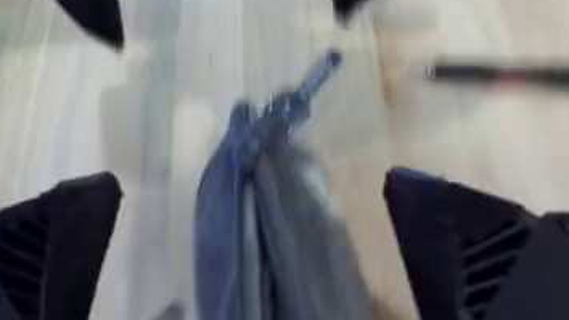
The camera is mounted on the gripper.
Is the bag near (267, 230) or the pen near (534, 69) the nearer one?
bag
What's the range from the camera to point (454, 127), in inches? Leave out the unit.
14.7
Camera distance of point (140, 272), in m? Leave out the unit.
0.328
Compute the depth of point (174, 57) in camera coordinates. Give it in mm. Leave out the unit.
399
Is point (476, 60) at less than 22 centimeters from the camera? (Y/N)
N
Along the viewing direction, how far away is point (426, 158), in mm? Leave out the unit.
364
